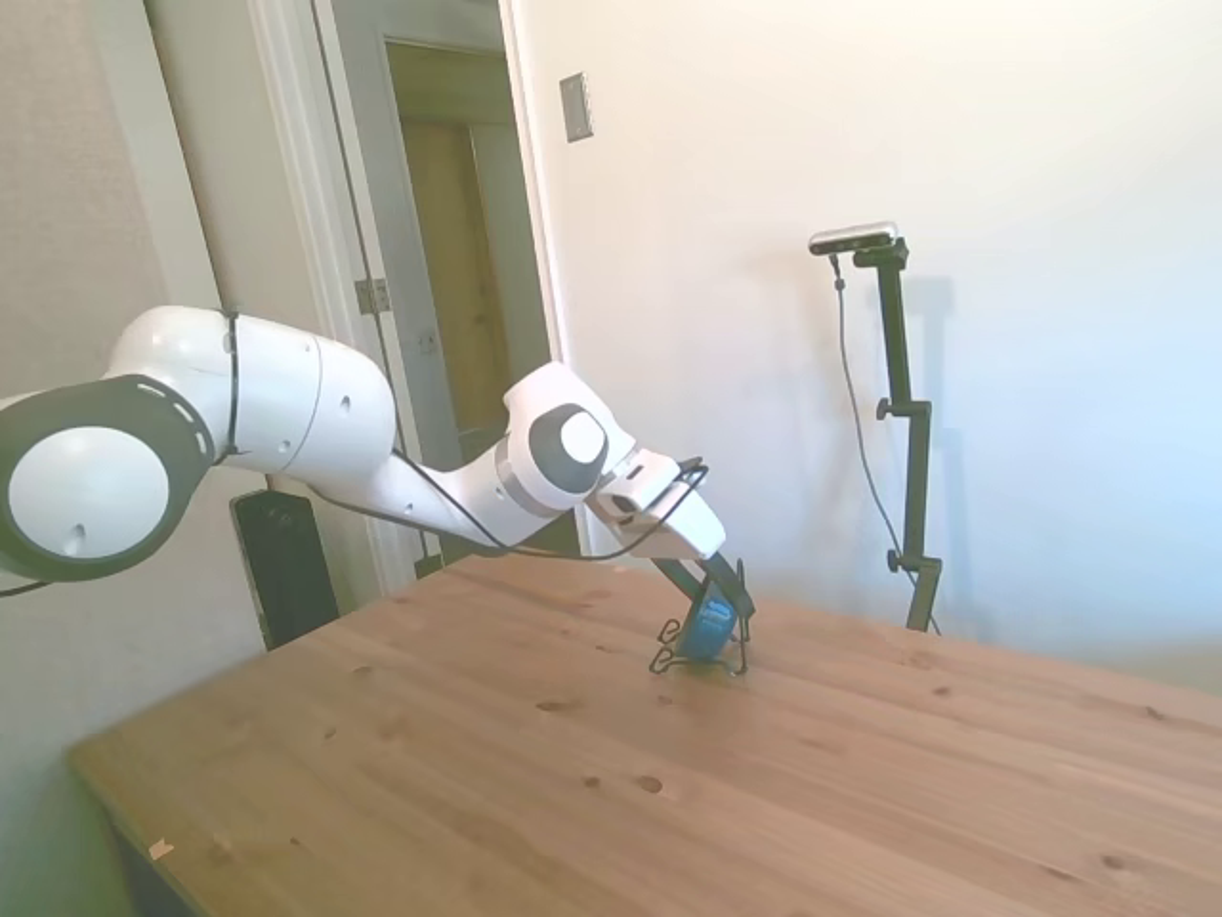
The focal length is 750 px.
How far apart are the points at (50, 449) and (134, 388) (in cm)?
6.5
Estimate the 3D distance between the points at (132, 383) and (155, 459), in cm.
5.4
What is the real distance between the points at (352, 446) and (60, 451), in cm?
19.3
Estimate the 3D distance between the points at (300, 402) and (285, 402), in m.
0.01
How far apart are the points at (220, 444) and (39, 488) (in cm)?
12.8
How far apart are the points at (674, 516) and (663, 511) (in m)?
0.01
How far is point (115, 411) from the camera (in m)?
0.40
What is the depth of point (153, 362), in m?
0.46
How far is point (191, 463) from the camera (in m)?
0.43
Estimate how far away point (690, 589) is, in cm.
88.7
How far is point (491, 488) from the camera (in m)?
0.72
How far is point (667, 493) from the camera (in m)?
0.76
